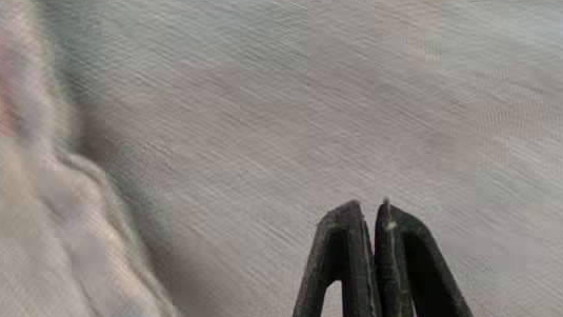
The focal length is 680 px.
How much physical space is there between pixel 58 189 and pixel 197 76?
4.5 centimetres

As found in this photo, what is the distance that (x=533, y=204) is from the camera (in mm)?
169

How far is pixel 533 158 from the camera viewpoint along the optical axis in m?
0.17

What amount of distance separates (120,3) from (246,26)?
0.108 feet

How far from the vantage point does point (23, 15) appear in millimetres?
175

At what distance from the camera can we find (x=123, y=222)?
0.562 feet

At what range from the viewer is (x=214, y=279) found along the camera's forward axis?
17.5 cm

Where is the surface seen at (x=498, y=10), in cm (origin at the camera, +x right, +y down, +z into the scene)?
(5.5, -3.7, 17.5)

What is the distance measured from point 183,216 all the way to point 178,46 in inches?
1.69

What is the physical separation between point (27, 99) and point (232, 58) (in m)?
0.05

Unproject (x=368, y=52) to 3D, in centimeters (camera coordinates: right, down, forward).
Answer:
(2.2, -2.6, 17.6)

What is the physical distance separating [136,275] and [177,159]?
1.26 inches

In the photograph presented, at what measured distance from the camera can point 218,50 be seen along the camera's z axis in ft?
0.58

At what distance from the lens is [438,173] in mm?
173

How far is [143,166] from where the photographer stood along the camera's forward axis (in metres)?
0.18

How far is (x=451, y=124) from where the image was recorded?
17.4 centimetres

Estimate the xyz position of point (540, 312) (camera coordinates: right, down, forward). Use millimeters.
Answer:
(65, 38, 163)

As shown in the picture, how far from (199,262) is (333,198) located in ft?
0.13
